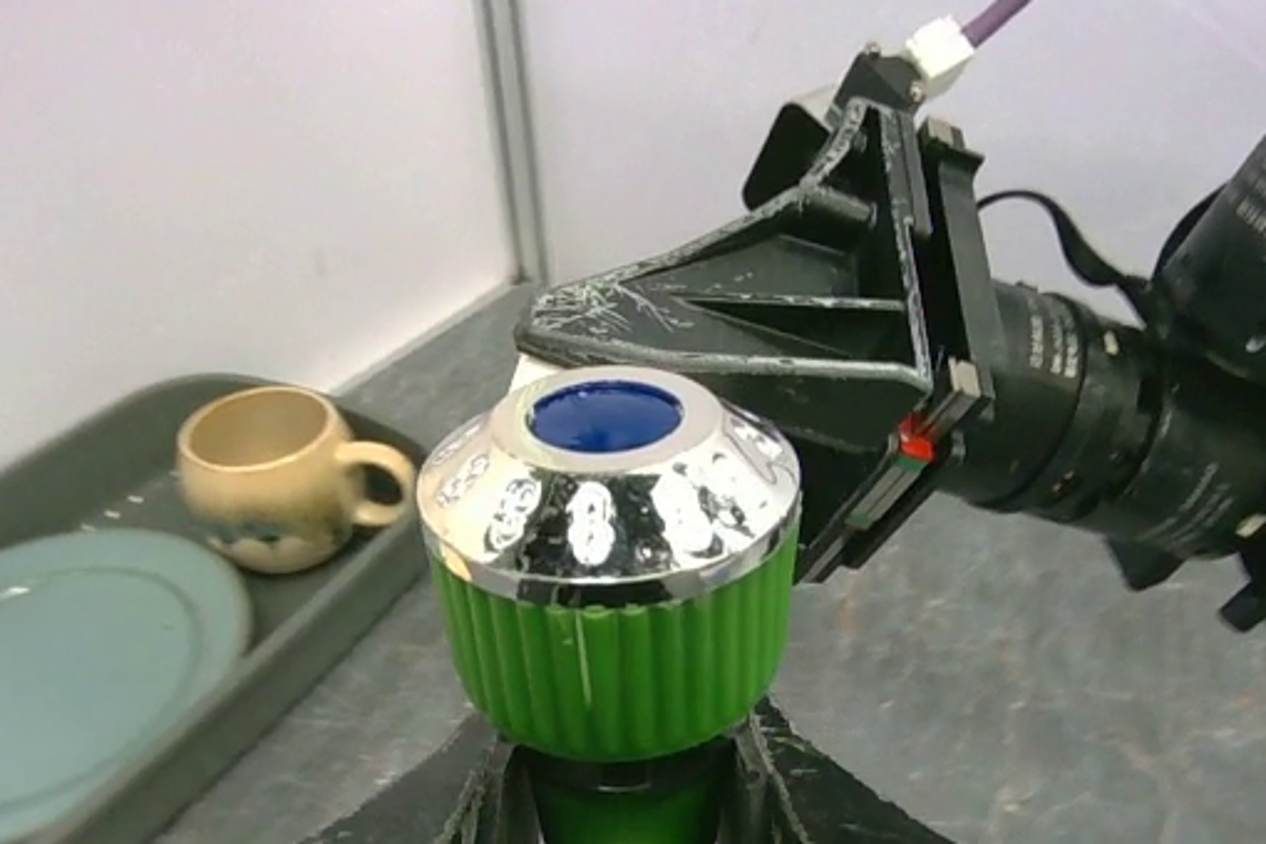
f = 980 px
Q1. please estimate depth for the chrome cap at [611, 487]
No need to be exact.
A1. 9 centimetres from the camera.

Q2. I'm about to grab the chrome cap at [611, 487]. How wide is it? No need to be exact.
A2. About 4 centimetres, judging by the image.

